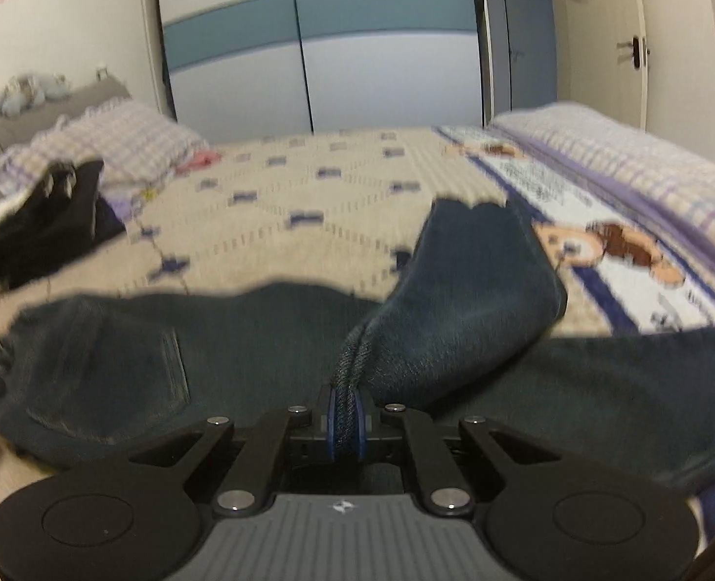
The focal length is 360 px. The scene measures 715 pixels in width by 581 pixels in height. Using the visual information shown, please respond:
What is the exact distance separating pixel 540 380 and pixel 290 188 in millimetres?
611

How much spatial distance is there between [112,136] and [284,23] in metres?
1.15

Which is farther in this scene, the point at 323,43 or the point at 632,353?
the point at 323,43

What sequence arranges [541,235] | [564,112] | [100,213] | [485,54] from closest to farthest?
1. [541,235]
2. [100,213]
3. [564,112]
4. [485,54]

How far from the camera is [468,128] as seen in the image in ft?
3.98

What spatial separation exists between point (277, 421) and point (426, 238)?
341 mm

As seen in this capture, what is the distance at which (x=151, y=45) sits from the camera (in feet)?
4.68

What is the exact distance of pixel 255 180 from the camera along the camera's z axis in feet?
2.62

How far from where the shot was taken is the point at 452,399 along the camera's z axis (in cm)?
20.7

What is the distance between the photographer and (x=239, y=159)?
106.5 centimetres

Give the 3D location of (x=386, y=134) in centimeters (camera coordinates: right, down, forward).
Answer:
(10.2, -53.9, 117.3)

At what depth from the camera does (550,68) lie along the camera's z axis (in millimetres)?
2787

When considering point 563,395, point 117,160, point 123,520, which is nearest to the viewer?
point 123,520

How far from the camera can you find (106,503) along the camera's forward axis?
4.3cm

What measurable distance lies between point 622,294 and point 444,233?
217 millimetres

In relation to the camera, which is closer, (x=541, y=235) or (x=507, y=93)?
(x=541, y=235)

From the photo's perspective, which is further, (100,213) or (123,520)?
(100,213)

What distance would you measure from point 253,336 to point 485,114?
5.949ft

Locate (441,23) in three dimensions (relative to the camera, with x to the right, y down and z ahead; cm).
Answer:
(42.2, -130.2, 138.4)

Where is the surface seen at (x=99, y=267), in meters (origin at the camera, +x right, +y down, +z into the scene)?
(-0.419, -0.043, 0.483)

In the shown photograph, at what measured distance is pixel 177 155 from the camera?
989 mm

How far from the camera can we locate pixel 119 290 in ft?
1.33

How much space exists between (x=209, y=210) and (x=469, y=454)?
67.9 centimetres
